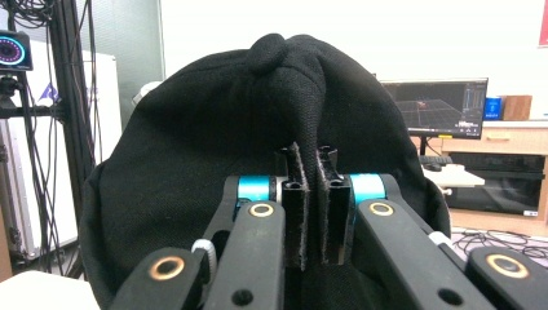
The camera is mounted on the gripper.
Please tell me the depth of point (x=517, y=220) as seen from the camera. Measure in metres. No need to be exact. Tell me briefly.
Maybe 2.1 m.
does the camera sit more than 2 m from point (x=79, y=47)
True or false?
false
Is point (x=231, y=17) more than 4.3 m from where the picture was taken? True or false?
false
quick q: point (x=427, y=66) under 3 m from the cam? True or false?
true
